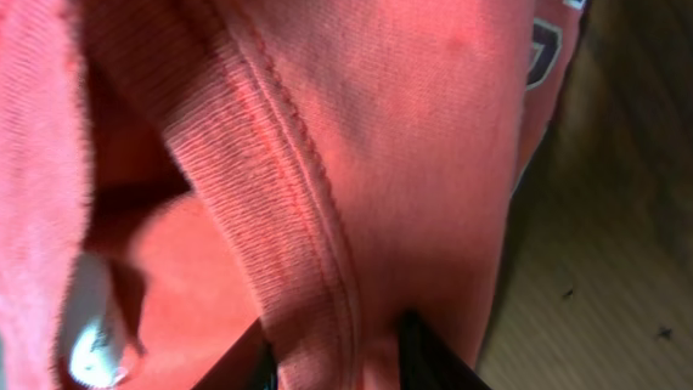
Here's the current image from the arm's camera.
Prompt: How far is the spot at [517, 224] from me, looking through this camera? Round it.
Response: Approx. 0.15 metres

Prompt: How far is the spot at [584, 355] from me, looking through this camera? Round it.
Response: Approx. 0.16 metres

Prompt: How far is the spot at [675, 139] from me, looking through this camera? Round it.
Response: Approx. 0.14 metres

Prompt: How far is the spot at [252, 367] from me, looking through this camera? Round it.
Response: Approx. 0.07 metres

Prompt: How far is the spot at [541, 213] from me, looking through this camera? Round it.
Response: Approx. 0.15 metres

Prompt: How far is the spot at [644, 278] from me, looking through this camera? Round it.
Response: Approx. 0.15 metres

